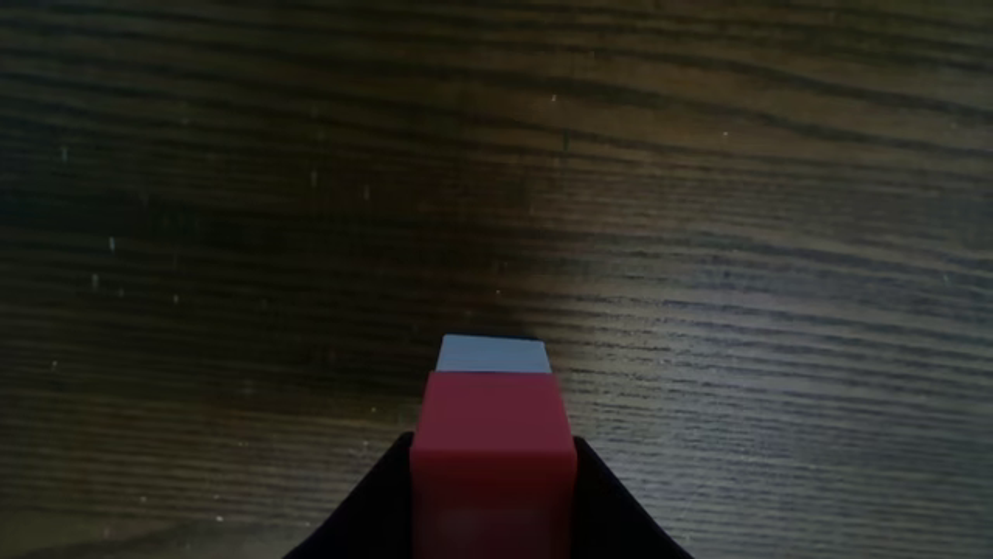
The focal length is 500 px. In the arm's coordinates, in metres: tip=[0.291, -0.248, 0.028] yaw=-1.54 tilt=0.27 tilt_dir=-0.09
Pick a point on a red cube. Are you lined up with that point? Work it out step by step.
Red cube: pixel (495, 443)
Spot straight below the gripper: (487, 465)
Error right in the image ≈ 0.001 m
Error up in the image ≈ 0.012 m
Image right, in the arm's axes = (cos(yaw), sin(yaw)) = (cos(-1.54), sin(-1.54)) = (0.031, -1.000)
Image up, in the arm's axes = (-sin(yaw), cos(yaw)) = (1.000, 0.031)
Move = error right × image right + error up × image up = 0.001 × (0.031, -1.000) + 0.012 × (1.000, 0.031) = (0.012, -0.001) m
New position = tip + move = (0.291, -0.248) + (0.012, -0.001) = (0.303, -0.249) m
Distance to move = √(0.012² + (-0.001)²) = 0.012 m
Lined up (within 0.02 m)? 0.012 < 0.02, so yes
